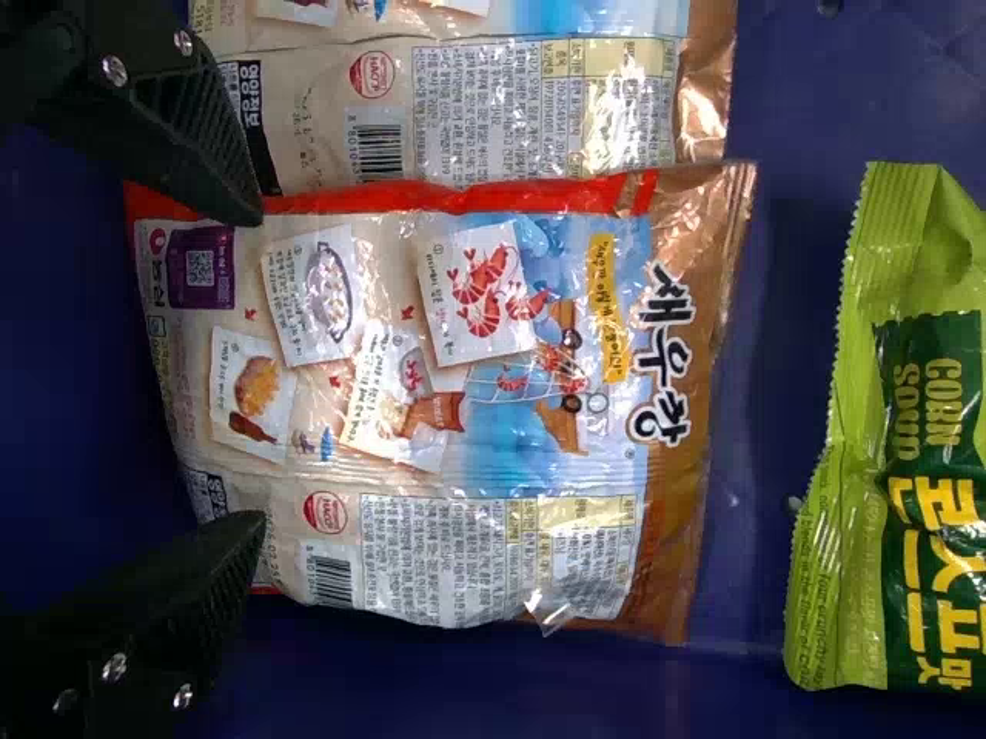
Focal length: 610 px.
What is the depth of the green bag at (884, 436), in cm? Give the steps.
True span ~ 15.8 cm
Endpoints: (884, 162), (884, 688)
Span in the image = 688 - 162 = 526 px
Distance from the camera = focal length * true span / span in the image = 610 * 15.8 / 526 = 18.3 cm
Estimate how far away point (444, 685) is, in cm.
19.9
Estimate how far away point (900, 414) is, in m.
0.176
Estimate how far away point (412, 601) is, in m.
0.195
